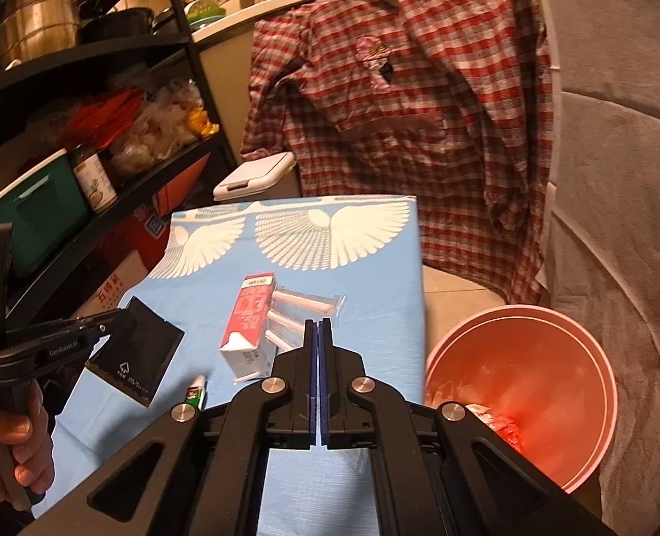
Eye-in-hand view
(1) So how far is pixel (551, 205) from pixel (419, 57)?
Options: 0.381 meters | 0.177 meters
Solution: 0.381 meters
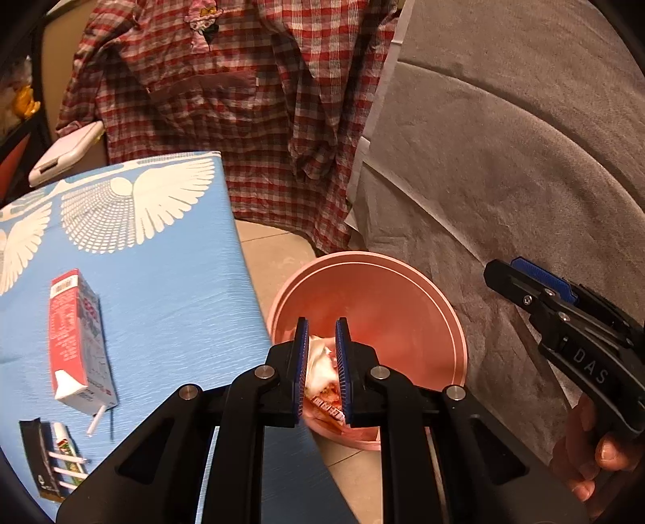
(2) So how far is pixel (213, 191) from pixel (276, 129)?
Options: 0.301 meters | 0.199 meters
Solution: 0.301 meters
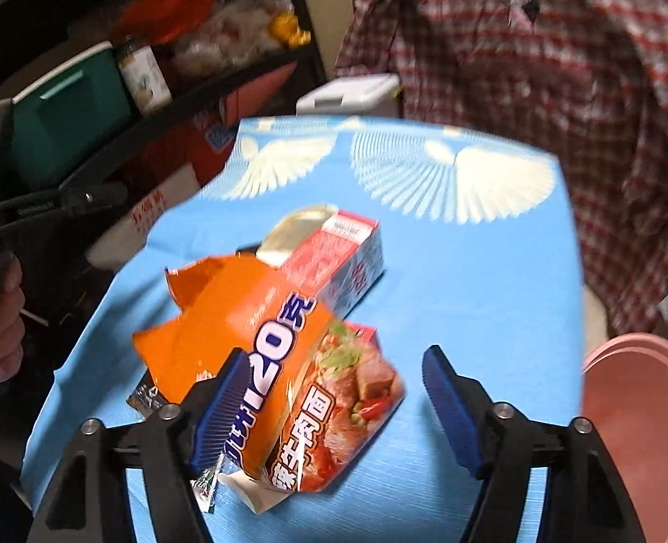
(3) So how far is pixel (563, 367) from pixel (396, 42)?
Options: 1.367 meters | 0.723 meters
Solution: 0.723 meters
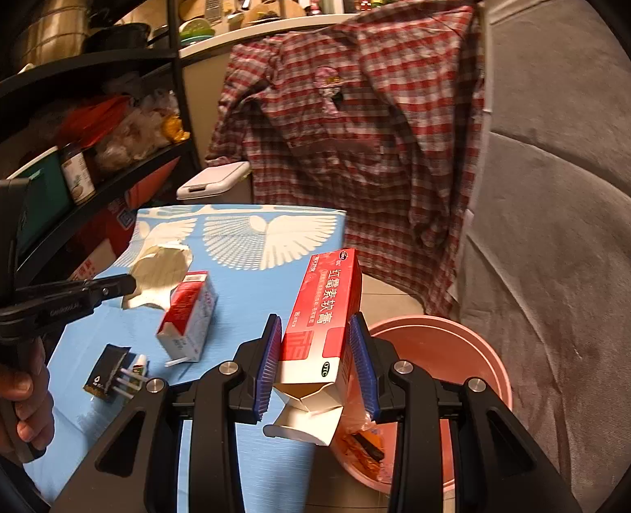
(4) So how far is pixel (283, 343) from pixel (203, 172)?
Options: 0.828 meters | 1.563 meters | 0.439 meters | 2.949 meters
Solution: 0.828 meters
